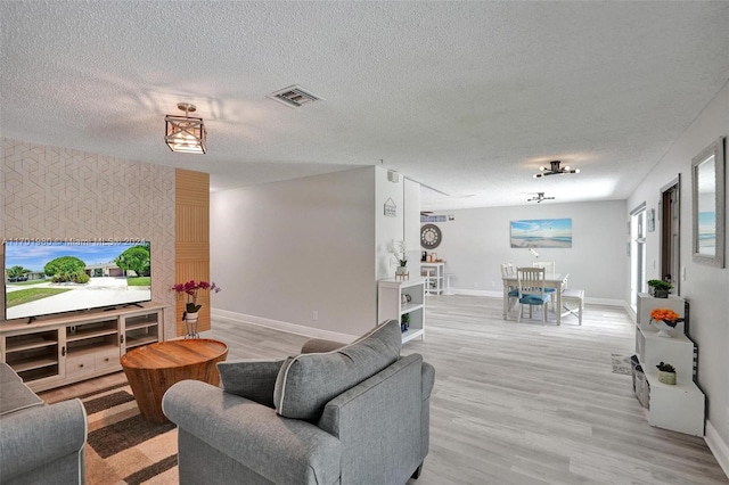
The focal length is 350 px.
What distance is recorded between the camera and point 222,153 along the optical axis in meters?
4.04

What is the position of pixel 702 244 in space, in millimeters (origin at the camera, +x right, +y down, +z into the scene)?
(2537, 13, 2646)

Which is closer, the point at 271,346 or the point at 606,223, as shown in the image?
the point at 271,346

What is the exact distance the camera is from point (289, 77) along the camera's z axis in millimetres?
2221

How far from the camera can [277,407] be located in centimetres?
148

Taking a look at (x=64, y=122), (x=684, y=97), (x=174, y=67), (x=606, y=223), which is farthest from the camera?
(x=606, y=223)

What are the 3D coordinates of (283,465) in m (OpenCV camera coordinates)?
(-0.29, 0.81, 1.27)

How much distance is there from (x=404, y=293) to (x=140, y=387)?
346cm

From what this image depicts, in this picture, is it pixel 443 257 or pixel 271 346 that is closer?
pixel 271 346

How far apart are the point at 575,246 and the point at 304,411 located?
29.1ft

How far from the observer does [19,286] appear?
3.29 m

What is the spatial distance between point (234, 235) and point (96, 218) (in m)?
2.50

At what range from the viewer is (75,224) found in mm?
3885

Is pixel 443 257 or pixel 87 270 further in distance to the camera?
pixel 443 257

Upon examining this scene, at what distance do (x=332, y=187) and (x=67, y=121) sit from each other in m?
2.97

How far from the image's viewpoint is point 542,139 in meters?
3.52

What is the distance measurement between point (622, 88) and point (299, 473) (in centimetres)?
289

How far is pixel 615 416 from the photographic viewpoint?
284 centimetres

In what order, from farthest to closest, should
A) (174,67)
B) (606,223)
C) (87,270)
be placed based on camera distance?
(606,223) → (87,270) → (174,67)

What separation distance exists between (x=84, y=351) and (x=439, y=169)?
4.60m

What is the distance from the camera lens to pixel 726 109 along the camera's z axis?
2.27 meters

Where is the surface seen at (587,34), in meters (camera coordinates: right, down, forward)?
(1.10, -1.03, 1.75)

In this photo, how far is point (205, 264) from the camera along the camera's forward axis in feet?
16.8
